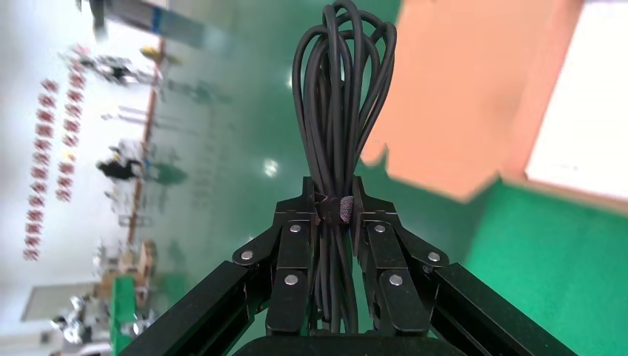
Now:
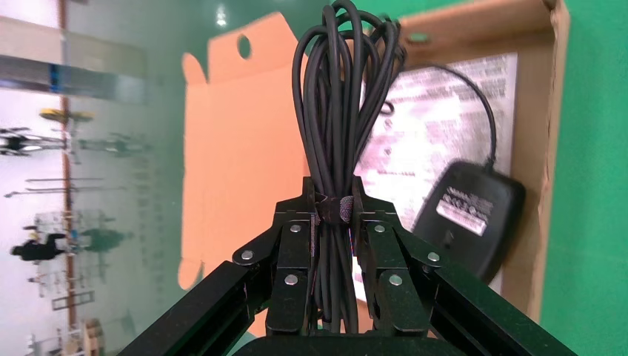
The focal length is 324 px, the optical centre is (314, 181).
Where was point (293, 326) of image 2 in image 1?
on the gripper
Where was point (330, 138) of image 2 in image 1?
moved
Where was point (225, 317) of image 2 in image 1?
on the gripper
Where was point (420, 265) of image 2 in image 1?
on the gripper
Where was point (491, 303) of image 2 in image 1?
on the gripper
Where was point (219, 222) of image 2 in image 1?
[411, 110]
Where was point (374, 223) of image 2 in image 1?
on the gripper
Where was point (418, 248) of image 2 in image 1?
on the gripper
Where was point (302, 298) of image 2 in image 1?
on the gripper
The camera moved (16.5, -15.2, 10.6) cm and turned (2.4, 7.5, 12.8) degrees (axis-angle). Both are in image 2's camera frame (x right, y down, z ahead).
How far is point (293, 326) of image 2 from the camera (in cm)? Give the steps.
Match in image 1: it moves with the camera, so can't triangulate
Estimated depth ≈ 7.8 cm
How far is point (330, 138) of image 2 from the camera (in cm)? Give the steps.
Match in image 1: it moved, so can't triangulate
Estimated depth ≈ 15.1 cm
